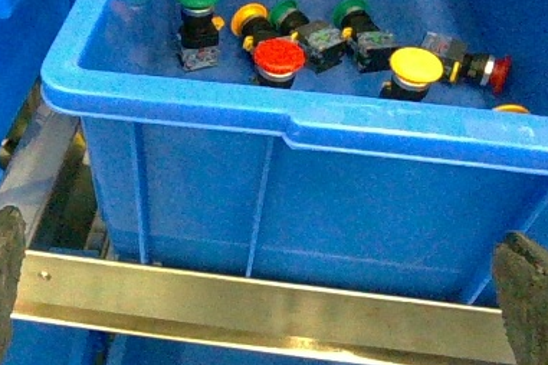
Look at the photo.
- Would the red button near (x=279, y=56) have to shift right in the image to move horizontally toward the yellow button near (x=416, y=65)?
Options: no | yes
- yes
- Excluding the object nearer the left edge of the view, which one remains, the metal roller track or the yellow button near (x=416, y=65)?
Options: the metal roller track | the yellow button
- the yellow button
- With pixel rows counted downward from the top edge, which has the larger row number, the metal roller track or the yellow button near (x=416, y=65)?
Options: the metal roller track | the yellow button
- the metal roller track
